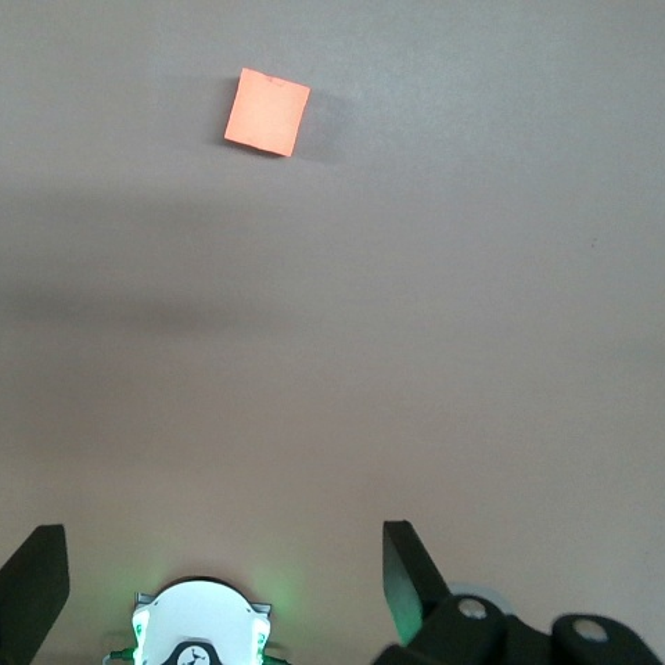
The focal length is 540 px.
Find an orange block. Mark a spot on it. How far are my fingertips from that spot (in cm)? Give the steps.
Where the fingertips would meet: pixel (225, 529), depth ≈ 16.4 cm
Orange block: pixel (268, 104), depth ≈ 47.0 cm
Ahead = object depth - fingertip depth = 47.0 - 16.4 = 30.6 cm
Right of the fingertips ≈ 1.7 cm
Down from the fingertips ≈ -26.2 cm
Total distance = √(ahead² + right² + down²) = √(30.6² + 1.7² + (-26.2)²) = 40.3 cm
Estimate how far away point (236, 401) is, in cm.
63.4
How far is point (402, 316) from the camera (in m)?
0.594
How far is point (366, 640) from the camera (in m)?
0.770
